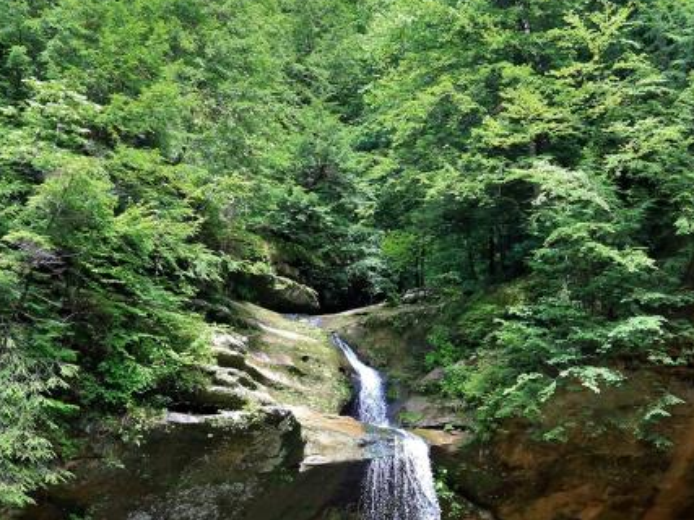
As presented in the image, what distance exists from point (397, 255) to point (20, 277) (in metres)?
9.18

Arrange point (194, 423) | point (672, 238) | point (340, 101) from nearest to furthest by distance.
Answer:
point (194, 423) < point (672, 238) < point (340, 101)

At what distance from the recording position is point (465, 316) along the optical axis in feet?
54.0

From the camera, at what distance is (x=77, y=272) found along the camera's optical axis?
12714 mm

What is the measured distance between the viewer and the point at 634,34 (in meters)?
17.4

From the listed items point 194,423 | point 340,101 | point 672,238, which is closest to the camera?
point 194,423

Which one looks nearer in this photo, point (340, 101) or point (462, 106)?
point (462, 106)

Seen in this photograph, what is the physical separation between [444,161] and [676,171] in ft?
13.5

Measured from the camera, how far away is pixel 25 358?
38.7 ft

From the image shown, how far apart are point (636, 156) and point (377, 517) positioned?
7.36 metres

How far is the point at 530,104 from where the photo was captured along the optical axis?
14.9 m

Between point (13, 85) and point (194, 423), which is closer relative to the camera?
point (194, 423)

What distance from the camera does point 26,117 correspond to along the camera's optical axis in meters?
12.7

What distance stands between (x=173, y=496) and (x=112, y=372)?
1950 millimetres

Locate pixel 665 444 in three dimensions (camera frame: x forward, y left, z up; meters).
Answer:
(14.02, -5.32, -3.08)

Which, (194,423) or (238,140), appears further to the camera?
(238,140)

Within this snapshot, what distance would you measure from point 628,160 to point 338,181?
8.52 meters

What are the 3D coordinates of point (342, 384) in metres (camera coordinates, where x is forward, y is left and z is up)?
(16.48, 0.06, -2.36)

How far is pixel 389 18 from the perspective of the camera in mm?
18556

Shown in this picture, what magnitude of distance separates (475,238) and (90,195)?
836cm

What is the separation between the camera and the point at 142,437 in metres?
12.1

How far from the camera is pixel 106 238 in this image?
1261cm

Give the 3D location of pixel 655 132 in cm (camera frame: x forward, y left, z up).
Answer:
(1386, -504, 208)
